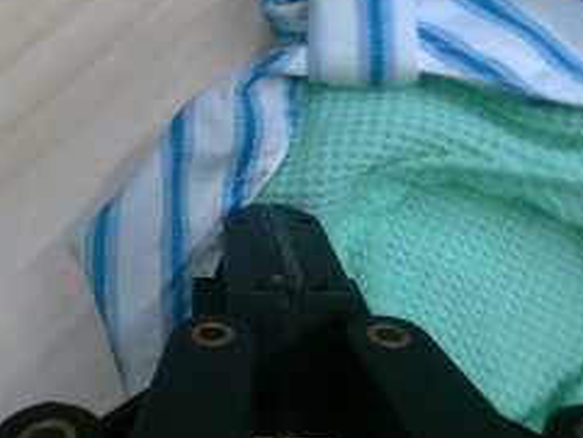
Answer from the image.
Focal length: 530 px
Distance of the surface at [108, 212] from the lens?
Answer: approx. 10.1 centimeters
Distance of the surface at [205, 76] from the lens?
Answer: approx. 12.7 centimeters
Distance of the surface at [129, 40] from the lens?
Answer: approx. 12.7 centimeters
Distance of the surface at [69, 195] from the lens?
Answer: approx. 11.4 centimeters
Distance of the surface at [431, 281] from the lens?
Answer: approx. 12.2 centimeters
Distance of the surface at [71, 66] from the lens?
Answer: approx. 12.3 centimeters
